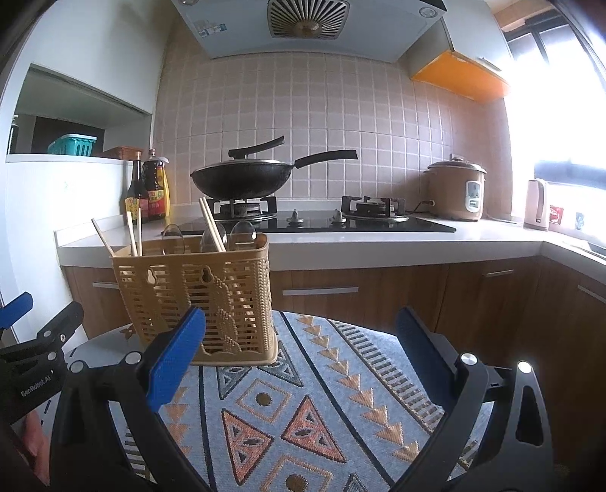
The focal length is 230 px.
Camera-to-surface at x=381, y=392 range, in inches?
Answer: 7.9 inches
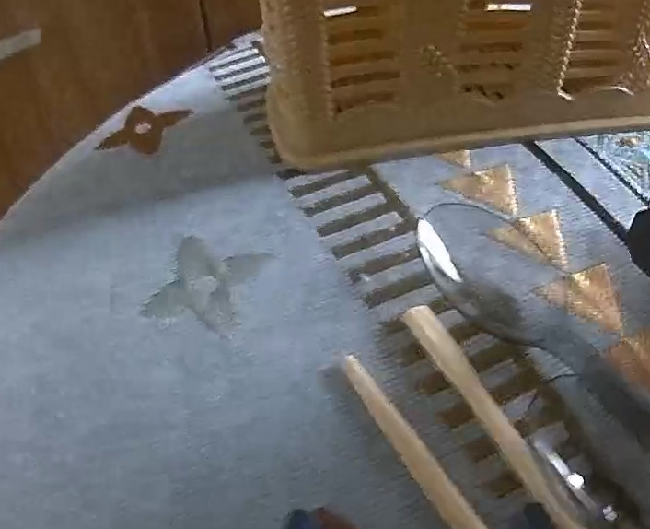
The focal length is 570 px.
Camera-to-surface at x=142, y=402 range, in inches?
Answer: 5.9 inches
